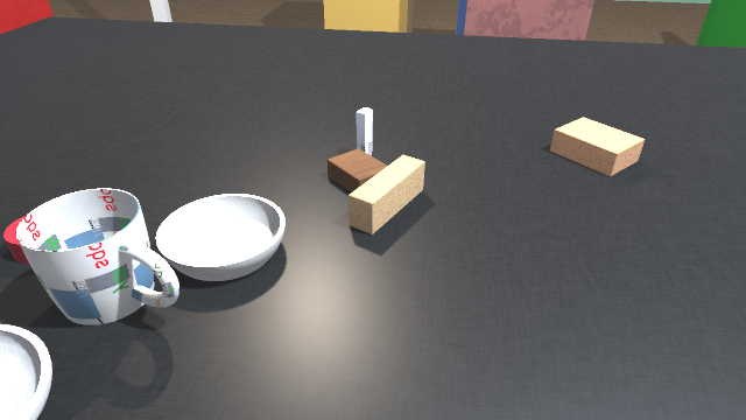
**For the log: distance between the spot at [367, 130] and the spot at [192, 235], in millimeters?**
208

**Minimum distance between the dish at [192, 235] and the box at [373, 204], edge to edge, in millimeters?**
55

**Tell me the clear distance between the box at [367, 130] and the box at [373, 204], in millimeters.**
60

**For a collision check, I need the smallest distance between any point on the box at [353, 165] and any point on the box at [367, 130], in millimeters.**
12

